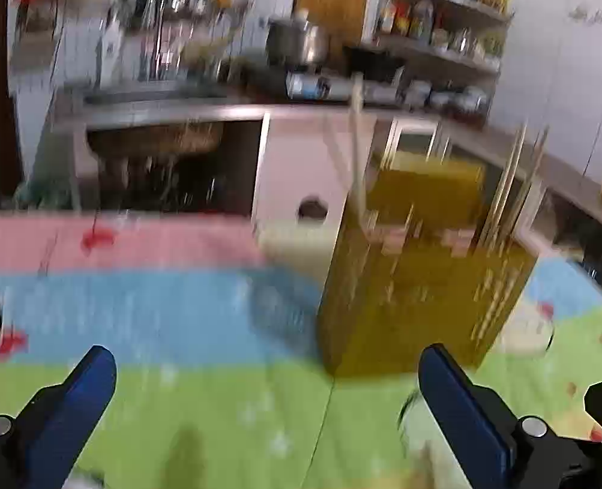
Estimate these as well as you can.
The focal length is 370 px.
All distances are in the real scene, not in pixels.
[INFO] d(the spot at [71, 441], the spot at [9, 41]): 1.50 m
[INFO] farther object (the spot at [125, 225] | the spot at [329, 108]): The spot at [329, 108]
[INFO] relative depth the spot at [208, 357] wrt the spot at [71, 441]: 0.21 m
[INFO] the spot at [461, 94] depth: 1.79 m
[INFO] the spot at [9, 41] depth estimate: 0.88 m
[INFO] the spot at [282, 210] camera depth: 1.37 m
[INFO] Euclidean the spot at [461, 94]–the spot at [125, 225]: 1.95 m
